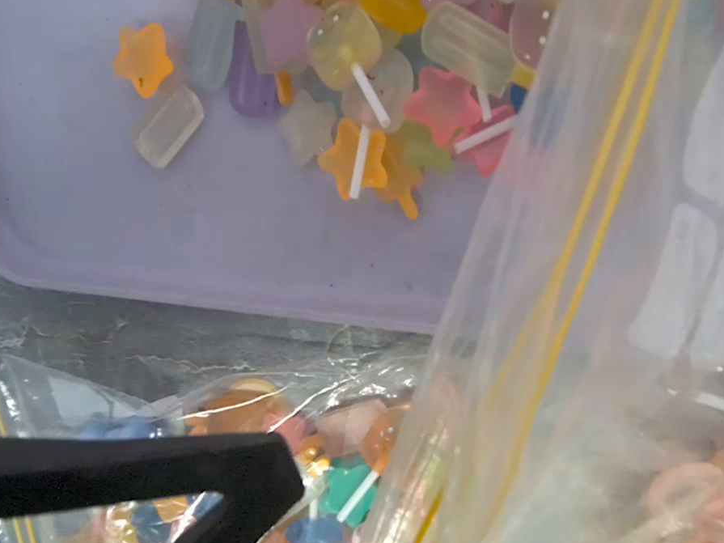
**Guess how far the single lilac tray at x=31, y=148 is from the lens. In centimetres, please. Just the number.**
23.2

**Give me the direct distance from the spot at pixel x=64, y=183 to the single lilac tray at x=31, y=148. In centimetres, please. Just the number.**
1.8

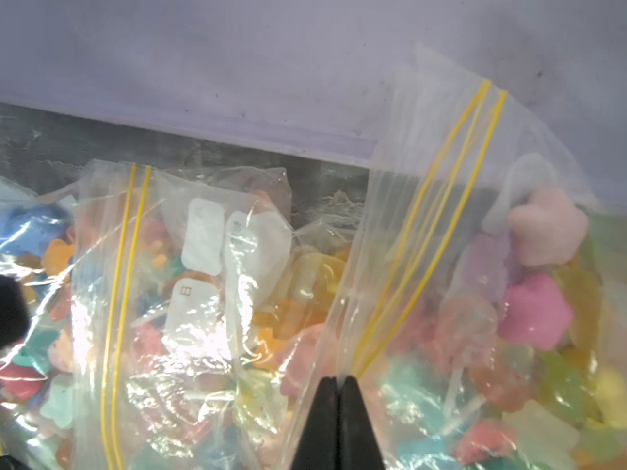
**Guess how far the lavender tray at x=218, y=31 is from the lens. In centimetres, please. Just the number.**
13.3

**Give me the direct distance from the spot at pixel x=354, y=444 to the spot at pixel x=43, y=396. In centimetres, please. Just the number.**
16.4

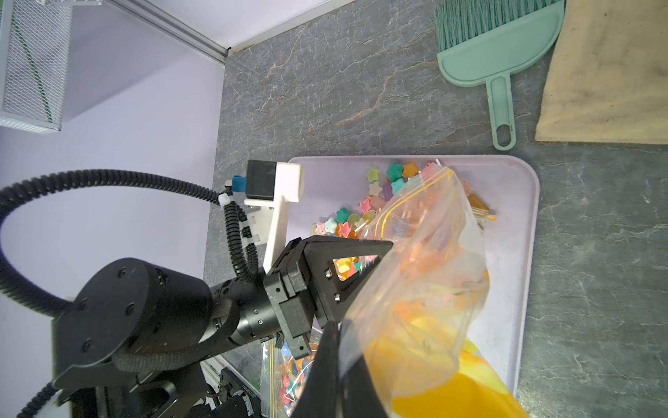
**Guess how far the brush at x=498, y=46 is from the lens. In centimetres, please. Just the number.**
26.7

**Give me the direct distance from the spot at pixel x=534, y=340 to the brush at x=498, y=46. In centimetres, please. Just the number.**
30.0

